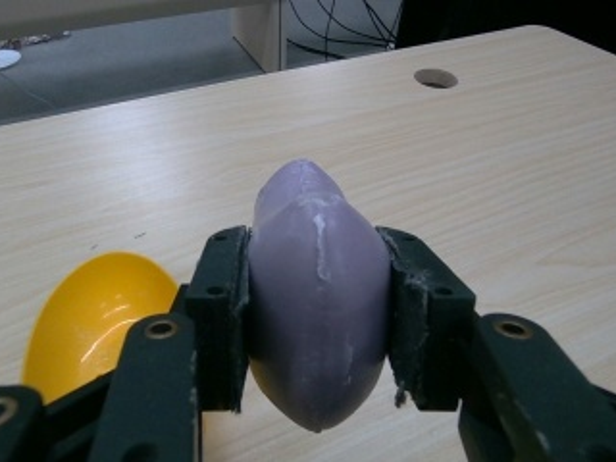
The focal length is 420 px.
Q: Pixel 102,231 or pixel 420,108, which one's closer?
A: pixel 102,231
Q: How far is pixel 106,72 from me, looking through this camera, in mm? Digits only.
A: 1938
Q: Does pixel 528,77 or pixel 181,64 sit farther from the camera?
A: pixel 181,64
Q: From pixel 218,126, how far is pixel 276,154, in mm? Digits only.
A: 73
Q: Estimate depth: pixel 218,126. Give it in mm. Digits only.
A: 410
